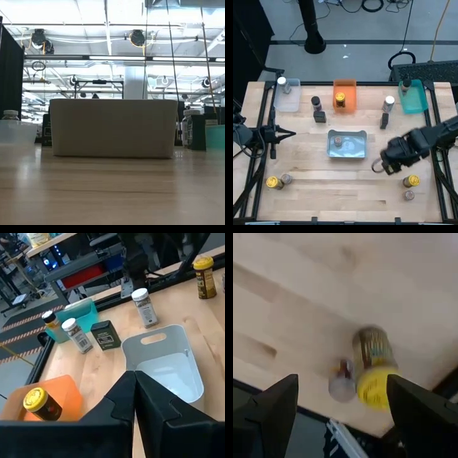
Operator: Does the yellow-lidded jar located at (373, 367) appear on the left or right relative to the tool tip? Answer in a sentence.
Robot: To line up with the yellow-lidded jar located at (373, 367), the gripper must shift right.
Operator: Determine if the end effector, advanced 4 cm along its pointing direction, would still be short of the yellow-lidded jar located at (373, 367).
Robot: yes
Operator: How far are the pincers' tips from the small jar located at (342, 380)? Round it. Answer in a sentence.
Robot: The straight-line distance between the gripper tips and the small jar located at (342, 380) is 17 cm.
